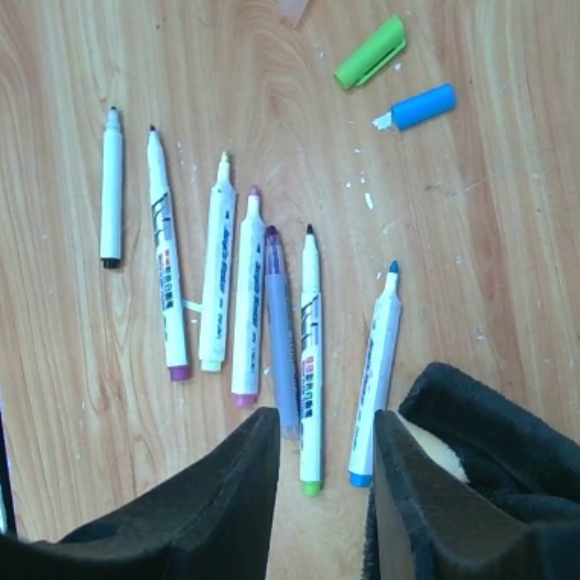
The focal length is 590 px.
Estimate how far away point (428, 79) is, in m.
0.299
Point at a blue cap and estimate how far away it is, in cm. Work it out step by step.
Position in the image: (417, 108)
Edge pixels: (392, 120), (454, 94)
Size in the image = √((454 − 392)² + (120 − 94)²) = 67 px
True size ≈ 3.3 cm
Distance = focal length × true size ÷ size in the image = 590 × 3.3 ÷ 67 = 29.1 cm
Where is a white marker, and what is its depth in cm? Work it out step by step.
Position in the image: (379, 358)
Edge pixels: (358, 486), (395, 262)
Size in the image = √((395 − 358)² + (486 − 262)²) = 227 px
True size ≈ 11.1 cm
Distance = focal length × true size ÷ size in the image = 590 × 11.1 ÷ 227 = 28.9 cm
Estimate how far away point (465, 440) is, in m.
0.279
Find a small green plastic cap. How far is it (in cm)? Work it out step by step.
Position in the image: (387, 43)
Edge pixels: (342, 84), (403, 27)
Size in the image = √((403 − 342)² + (84 − 27)²) = 83 px
True size ≈ 4.1 cm
Distance = focal length × true size ÷ size in the image = 590 × 4.1 ÷ 83 = 29.1 cm
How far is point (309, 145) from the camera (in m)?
0.303
